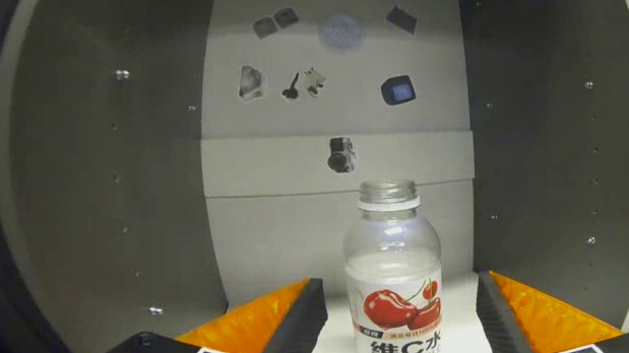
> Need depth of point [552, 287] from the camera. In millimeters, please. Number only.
261
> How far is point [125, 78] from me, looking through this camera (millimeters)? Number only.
179
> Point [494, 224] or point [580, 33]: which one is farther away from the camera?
point [494, 224]
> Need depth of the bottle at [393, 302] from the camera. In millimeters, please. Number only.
183
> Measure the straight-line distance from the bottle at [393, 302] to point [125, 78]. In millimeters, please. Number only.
231
